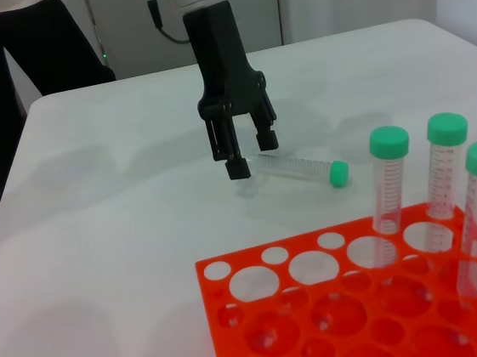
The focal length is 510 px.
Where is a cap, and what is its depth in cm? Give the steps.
Location: (388, 144)
Endpoints: (370, 142), (408, 142)
Apparent size = 408 - 370 = 38 px
Actual size ~ 2.1 cm
Depth = focal length * actual size / apparent size = 510 * 2.1 / 38 = 28.2 cm
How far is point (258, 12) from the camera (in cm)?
183.4
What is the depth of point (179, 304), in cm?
38.0
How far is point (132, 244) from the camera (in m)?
0.44
